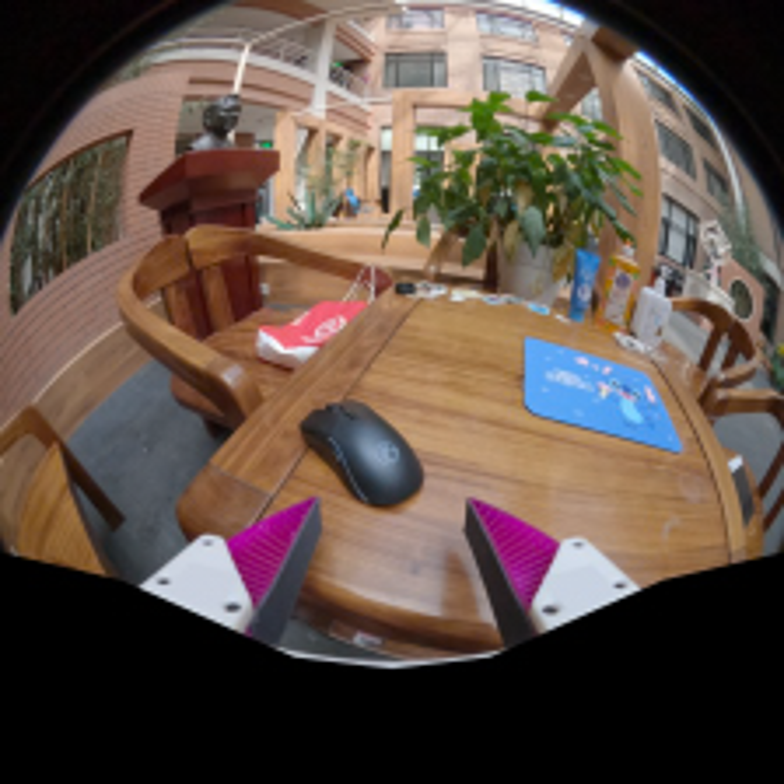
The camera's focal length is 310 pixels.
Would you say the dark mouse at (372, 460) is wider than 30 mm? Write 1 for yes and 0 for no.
1
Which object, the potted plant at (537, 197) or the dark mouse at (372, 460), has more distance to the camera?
potted plant
